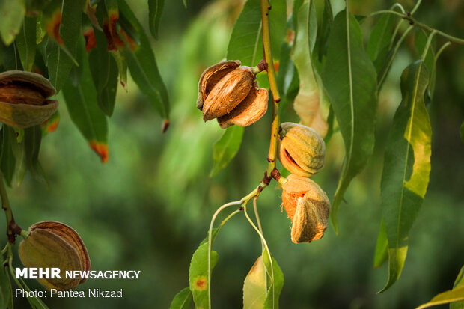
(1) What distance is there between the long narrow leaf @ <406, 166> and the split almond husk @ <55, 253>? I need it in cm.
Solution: 17.9 centimetres.
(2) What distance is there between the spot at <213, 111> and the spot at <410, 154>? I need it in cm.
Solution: 11.5 centimetres.
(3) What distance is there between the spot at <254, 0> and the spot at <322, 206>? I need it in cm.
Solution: 14.0 centimetres.
